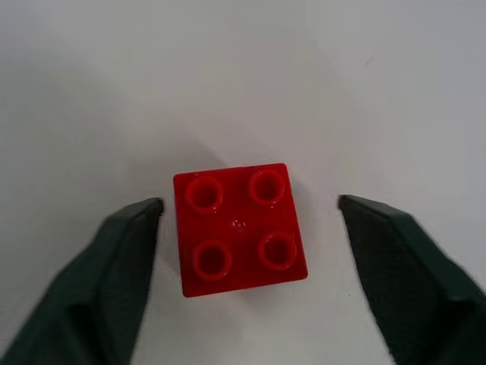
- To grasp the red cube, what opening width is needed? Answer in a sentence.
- To grasp the red cube, the gripper must open about 3.6 centimetres.
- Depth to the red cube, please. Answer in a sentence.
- The range from the camera to the red cube is 8.8 centimetres.
